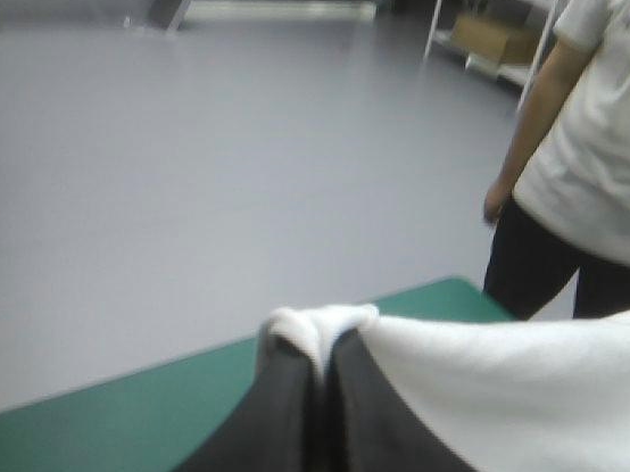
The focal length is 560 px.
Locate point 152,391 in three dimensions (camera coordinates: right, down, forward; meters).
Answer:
(-0.228, 0.219, 0.805)

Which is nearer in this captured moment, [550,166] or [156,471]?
[156,471]

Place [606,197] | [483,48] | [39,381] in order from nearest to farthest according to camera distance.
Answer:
[606,197], [39,381], [483,48]

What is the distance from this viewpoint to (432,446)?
7.6 centimetres

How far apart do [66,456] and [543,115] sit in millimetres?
1079

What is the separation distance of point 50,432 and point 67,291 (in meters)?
1.355

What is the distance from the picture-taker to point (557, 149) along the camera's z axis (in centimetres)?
115.0

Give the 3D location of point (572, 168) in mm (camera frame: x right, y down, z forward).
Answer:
(510, -134, 1115)

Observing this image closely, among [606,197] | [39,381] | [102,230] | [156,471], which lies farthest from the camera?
[102,230]

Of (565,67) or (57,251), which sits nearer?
(565,67)

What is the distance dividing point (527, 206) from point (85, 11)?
3.964 m

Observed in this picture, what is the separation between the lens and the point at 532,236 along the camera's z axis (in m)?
1.235

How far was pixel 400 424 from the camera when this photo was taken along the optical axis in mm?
81

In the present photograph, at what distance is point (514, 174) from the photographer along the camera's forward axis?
1.295 m

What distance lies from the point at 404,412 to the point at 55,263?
223.2 centimetres

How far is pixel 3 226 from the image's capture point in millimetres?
2225

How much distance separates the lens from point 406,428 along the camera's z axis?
8.0 cm

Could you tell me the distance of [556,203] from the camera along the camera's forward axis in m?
1.163

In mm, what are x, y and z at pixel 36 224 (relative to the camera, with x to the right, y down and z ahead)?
(-1105, -46, 2264)

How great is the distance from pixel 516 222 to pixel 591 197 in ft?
0.615

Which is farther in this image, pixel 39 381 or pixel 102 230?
pixel 102 230

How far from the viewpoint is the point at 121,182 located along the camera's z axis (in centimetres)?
258.8

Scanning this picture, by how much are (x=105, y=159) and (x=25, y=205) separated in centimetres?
48.8
